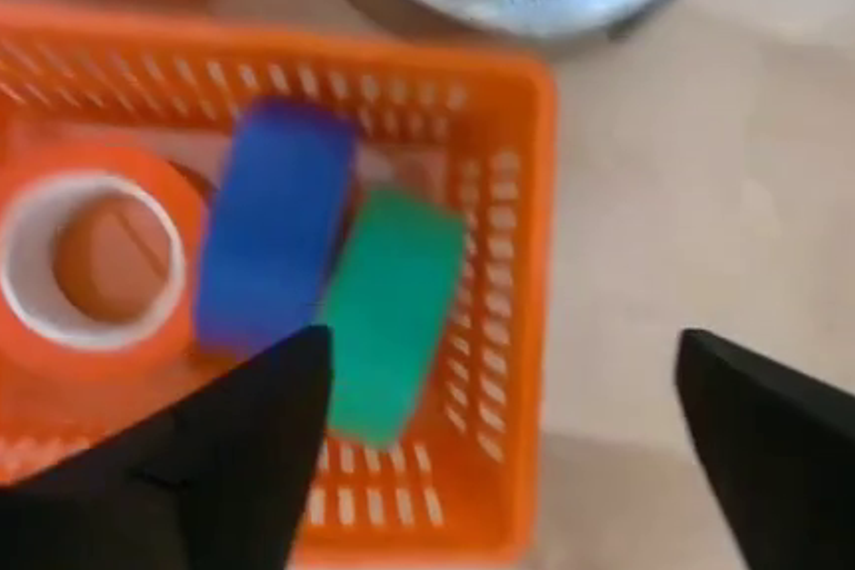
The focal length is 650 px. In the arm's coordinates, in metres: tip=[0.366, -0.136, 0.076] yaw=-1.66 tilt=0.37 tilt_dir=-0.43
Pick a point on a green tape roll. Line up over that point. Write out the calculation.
Green tape roll: at (395, 308)
Where the gripper would land: (453, 312)
Offset right in the image ≈ -0.019 m
Offset up in the image ≈ 0.006 m
Image right, in the arm's axes = (cos(yaw), sin(yaw)) = (cos(-1.66), sin(-1.66)) = (-0.089, -0.996)
Image up, in the arm's axes = (-sin(yaw), cos(yaw)) = (0.996, -0.089)
Move = offset right × image right + offset up × image up = -0.019 × (-0.089, -0.996) + 0.006 × (0.996, -0.089) = (0.008, 0.018) m
Goal = tip + move = (0.366, -0.136) + (0.008, 0.018) = (0.374, -0.118) m
Distance to move = √(0.008² + 0.018²) = 0.01970 m
Lined up before the move (within 0.02 m)? 0.01970 < 0.02, so yes
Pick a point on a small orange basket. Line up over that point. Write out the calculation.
Small orange basket: at (502, 233)
Where the gripper would land: (453, 312)
Offset right in the image ≈ 0.009 m
Offset up in the image ≈ 0.023 m
Image right, in the arm's axes = (cos(yaw), sin(yaw)) = (cos(-1.66), sin(-1.66)) = (-0.089, -0.996)
Image up, in the arm's axes = (-sin(yaw), cos(yaw)) = (0.996, -0.089)
Move = offset right × image right + offset up × image up = 0.009 × (-0.089, -0.996) + 0.023 × (0.996, -0.089) = (0.022, -0.011) m
Goal = tip + move = (0.366, -0.136) + (0.022, -0.011) = (0.388, -0.147) m
Distance to move = √(0.022² + (-0.011)²) = 0.025 m
Lined up before the move (within 0.02 m)? 0.025 ≥ 0.02, so no
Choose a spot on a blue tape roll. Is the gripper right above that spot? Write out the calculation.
Blue tape roll: at (274, 219)
Where the gripper would land: (453, 312)
Offset right in the image ≈ -0.043 m
Offset up in the image ≈ 0.024 m
Image right, in the arm's axes = (cos(yaw), sin(yaw)) = (cos(-1.66), sin(-1.66)) = (-0.089, -0.996)
Image up, in the arm's axes = (-sin(yaw), cos(yaw)) = (0.996, -0.089)
Move = offset right × image right + offset up × image up = -0.043 × (-0.089, -0.996) + 0.024 × (0.996, -0.089) = (0.028, 0.041) m
Goal = tip + move = (0.366, -0.136) + (0.028, 0.041) = (0.394, -0.095) m
Distance to move = √(0.028² + 0.041²) = 0.050 m
Lined up (within 0.02 m)? 0.050 ≥ 0.02, so no
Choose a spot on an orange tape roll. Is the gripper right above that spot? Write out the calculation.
Orange tape roll: at (88, 261)
Where the gripper would land: (453, 312)
Offset right in the image ≈ -0.103 m
Offset up in the image ≈ 0.015 m
Image right, in the arm's axes = (cos(yaw), sin(yaw)) = (cos(-1.66), sin(-1.66)) = (-0.089, -0.996)
Image up, in the arm's axes = (-sin(yaw), cos(yaw)) = (0.996, -0.089)
Move = offset right × image right + offset up × image up = -0.103 × (-0.089, -0.996) + 0.015 × (0.996, -0.089) = (0.024, 0.101) m
Goal = tip + move = (0.366, -0.136) + (0.024, 0.101) = (0.390, -0.035) m
Distance to move = √(0.024² + 0.101²) = 0.104 m
Lined up (within 0.02 m)? 0.104 ≥ 0.02, so no
